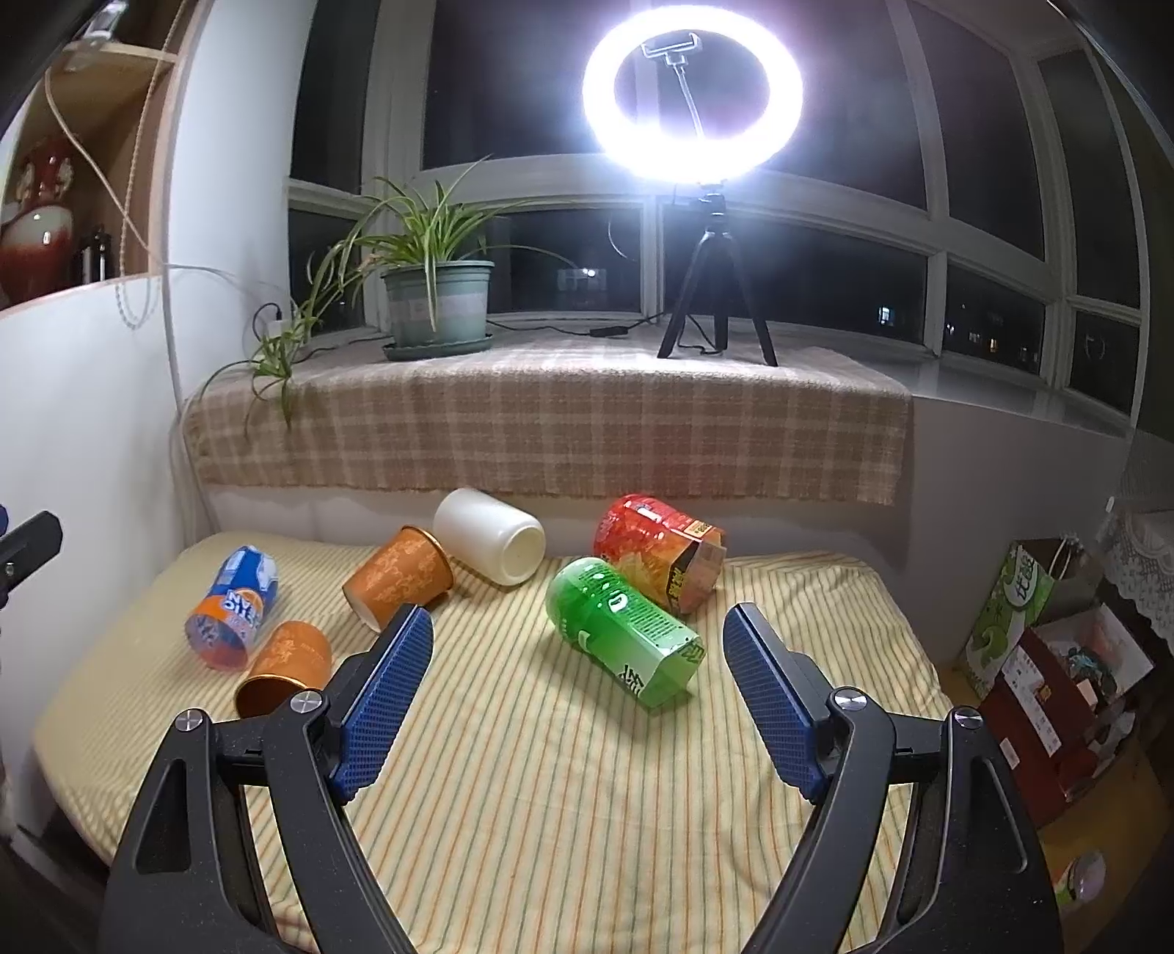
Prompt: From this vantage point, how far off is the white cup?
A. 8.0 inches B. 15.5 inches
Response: B

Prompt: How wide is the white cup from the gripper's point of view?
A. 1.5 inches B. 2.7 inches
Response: B

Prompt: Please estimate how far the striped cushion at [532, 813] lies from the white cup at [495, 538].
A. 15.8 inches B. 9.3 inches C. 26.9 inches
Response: B

